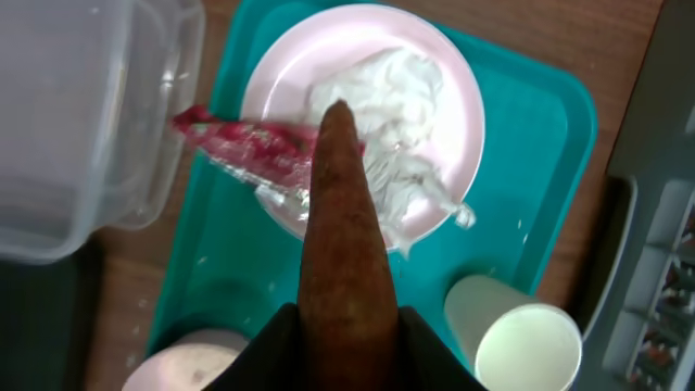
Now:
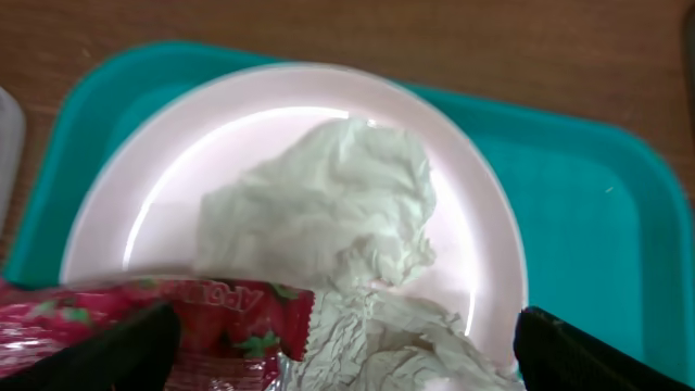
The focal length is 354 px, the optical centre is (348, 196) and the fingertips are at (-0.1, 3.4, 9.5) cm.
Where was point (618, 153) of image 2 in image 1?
[569, 92]
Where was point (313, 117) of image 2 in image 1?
[381, 43]
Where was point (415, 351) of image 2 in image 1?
[412, 182]
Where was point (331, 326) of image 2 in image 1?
[372, 163]
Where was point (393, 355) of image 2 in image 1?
[401, 180]
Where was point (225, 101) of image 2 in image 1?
[333, 24]
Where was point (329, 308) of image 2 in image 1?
[372, 154]
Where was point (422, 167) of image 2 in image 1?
[438, 85]
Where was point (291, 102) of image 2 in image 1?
[371, 31]
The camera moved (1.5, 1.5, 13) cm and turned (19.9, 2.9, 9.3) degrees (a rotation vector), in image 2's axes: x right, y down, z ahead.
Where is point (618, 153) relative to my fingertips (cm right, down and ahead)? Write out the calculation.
In image 1: (569, 92)
Lens distortion: small
Corrected for the turn = (569, 92) rotated by (-19.9, -2.9, -9.3) degrees = (526, 188)
Shift in x = 526 - 618 = -92 px
Pixels from centre = 526 - 348 = 178 px
Depth = (focal length · move right - pixels from centre · move ahead) / shift = (354 · 1.5 - 178 · 13) / (-92) = (531 - 2314) / (-92) = -1783 / (-92) = 19.4 cm
Right of the camera ≈ 15.0 cm
Down from the camera ≈ -2.4 cm
From the fingertips = (right, down, depth) - fingertips = (15.0, -2.4, 19.4) - (-0.1, 3.4, 9.5) = (15.1, -5.8, 9.9) cm
Between the fingers? no
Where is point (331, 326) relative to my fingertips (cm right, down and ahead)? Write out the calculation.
In image 1: (372, 163)
Lens distortion: small
Corrected for the turn = (372, 163) rotated by (-19.9, -2.9, -9.3) degrees = (359, 285)
Shift in y = 285 - 326 = -41 px
Pixels from centre = 285 - 196 = 89 px
Depth = (focal length · move down - pixels from centre · move ahead) / shift = (354 · 1.5 - 89 · 13) / (-41) = (531 - 1157) / (-41) = -626 / (-41) = 15.3 cm
Right of the camera = (x - centre x) · depth / focal length = (331 - 348) · 15.3 / 354 = -0.7 cm
Down from the camera = (y - centre y) · depth / focal length = (326 - 196) · 15.3 / 354 = 5.6 cm
From the fingertips = (right, down, depth) - fingertips = (-0.7, 5.6, 15.3) - (-0.1, 3.4, 9.5) = (-0.6, 2.2, 5.8) cm
Between the fingers? no
